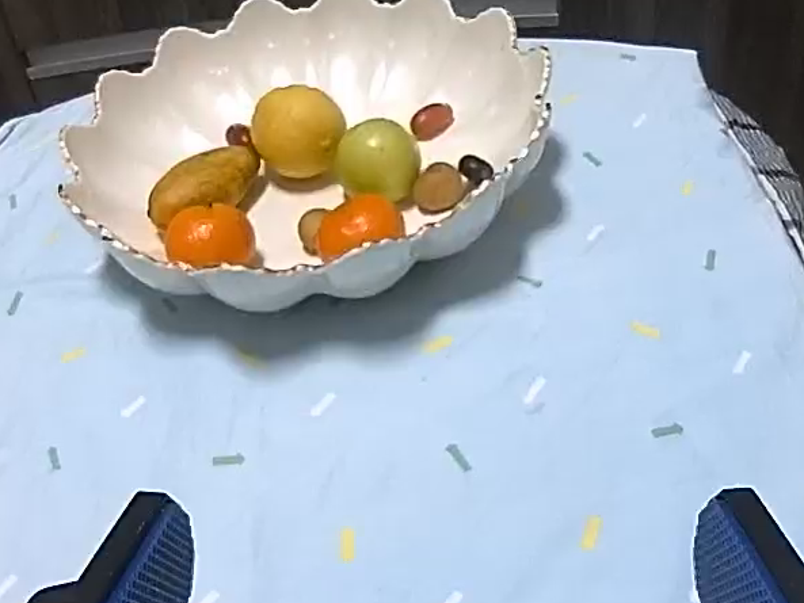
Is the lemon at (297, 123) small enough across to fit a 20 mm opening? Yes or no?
no

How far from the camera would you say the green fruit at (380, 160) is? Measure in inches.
17.8 in

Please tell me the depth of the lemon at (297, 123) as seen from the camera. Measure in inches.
18.3 in

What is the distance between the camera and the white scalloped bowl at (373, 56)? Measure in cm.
55.8 cm

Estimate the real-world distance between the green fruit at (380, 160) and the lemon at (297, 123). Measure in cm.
5.5 cm

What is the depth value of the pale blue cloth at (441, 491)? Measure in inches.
13.4 in

